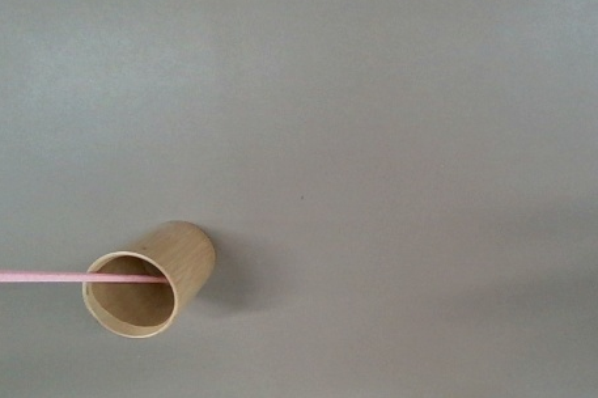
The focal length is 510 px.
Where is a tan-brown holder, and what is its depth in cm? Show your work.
Pixel: (178, 253)
Endpoints: (93, 314), (213, 250)
Span in the image = √((213 − 93)² + (314 − 250)²) = 136 px
Real span ≈ 13.6 cm
Distance = focal length × real span ÷ span in the image = 510 × 13.6 ÷ 136 = 51.0 cm
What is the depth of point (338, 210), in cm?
53.9
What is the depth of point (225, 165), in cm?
52.6
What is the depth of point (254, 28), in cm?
49.0
